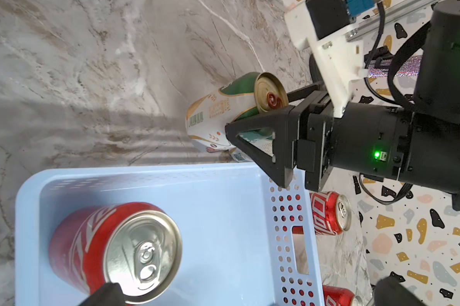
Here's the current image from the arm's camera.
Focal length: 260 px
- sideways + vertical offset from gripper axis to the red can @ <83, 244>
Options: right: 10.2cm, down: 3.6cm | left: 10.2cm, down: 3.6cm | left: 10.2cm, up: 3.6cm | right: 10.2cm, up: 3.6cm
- left: 10.2cm, down: 3.6cm
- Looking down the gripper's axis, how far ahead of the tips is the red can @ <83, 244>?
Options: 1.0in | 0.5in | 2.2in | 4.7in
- 2.2in
